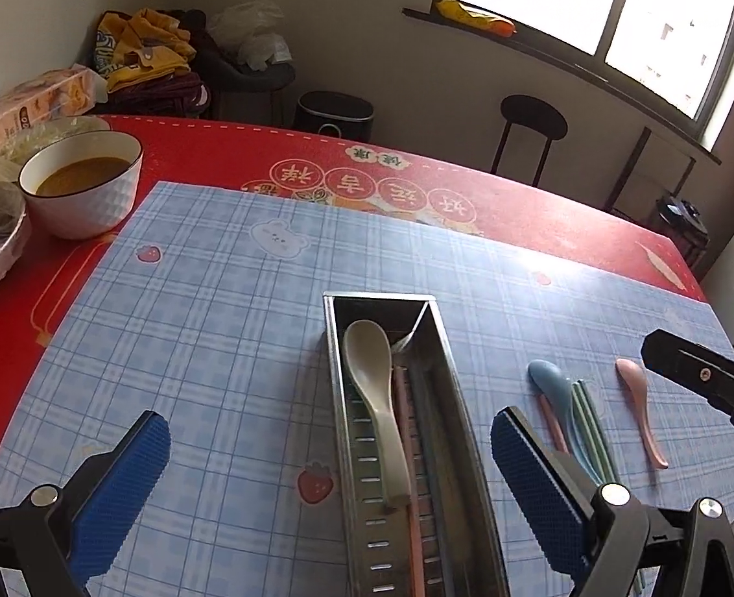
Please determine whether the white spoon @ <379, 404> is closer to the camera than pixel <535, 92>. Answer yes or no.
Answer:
Yes
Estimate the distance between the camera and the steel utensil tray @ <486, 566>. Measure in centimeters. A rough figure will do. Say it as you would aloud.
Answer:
Twenty centimetres
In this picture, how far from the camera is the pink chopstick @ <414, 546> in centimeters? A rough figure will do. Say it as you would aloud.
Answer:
Twenty-three centimetres
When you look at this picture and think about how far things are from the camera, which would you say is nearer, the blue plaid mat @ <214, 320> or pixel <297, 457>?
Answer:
Pixel <297, 457>
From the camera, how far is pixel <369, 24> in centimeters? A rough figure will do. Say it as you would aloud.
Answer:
One hundred three centimetres
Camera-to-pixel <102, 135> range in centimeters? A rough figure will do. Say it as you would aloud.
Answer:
Thirty-seven centimetres
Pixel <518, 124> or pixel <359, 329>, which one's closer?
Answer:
Pixel <359, 329>
